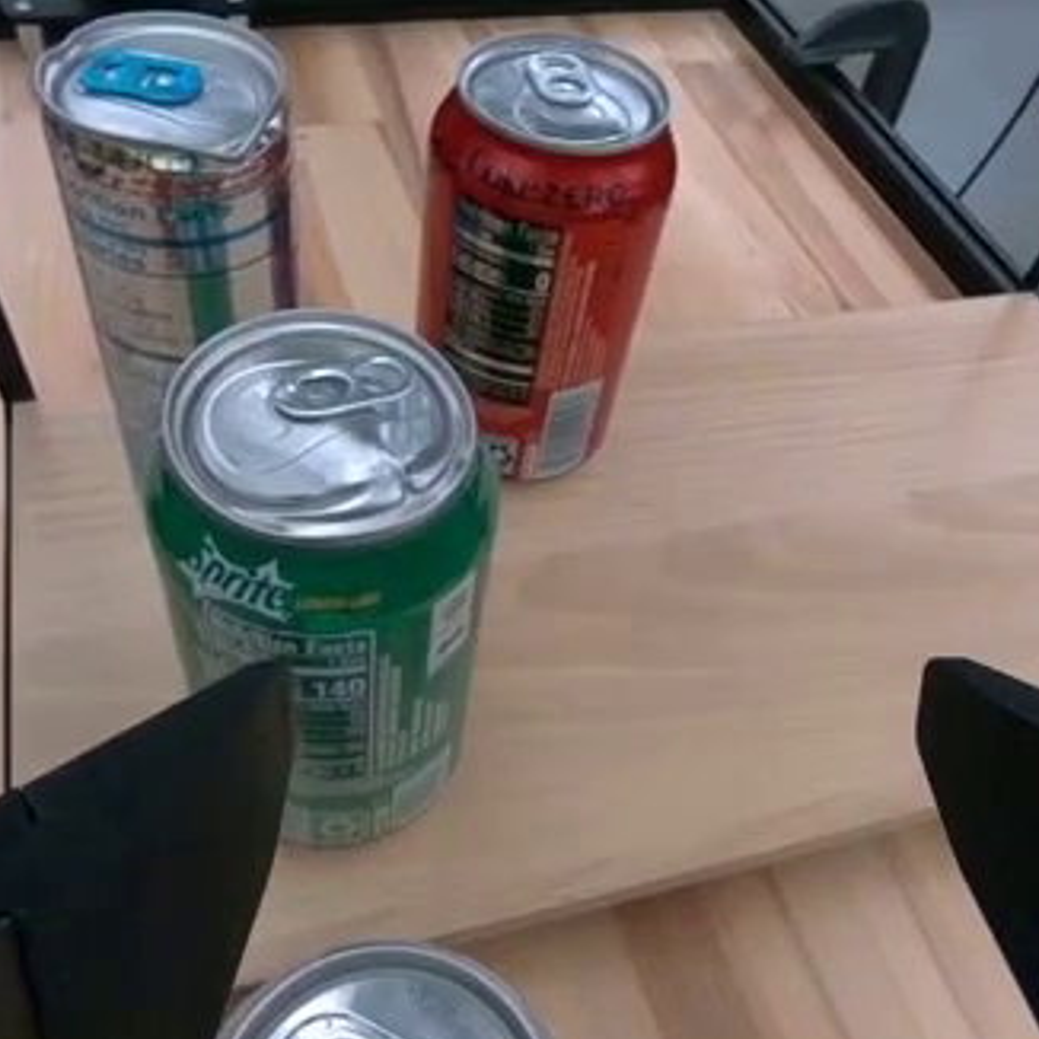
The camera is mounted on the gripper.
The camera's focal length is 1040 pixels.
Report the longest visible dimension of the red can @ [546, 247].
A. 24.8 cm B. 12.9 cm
B. 12.9 cm
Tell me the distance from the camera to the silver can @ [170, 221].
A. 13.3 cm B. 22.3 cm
B. 22.3 cm
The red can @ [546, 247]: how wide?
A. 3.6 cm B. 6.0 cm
B. 6.0 cm
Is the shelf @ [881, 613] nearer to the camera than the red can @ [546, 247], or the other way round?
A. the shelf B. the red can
B. the red can
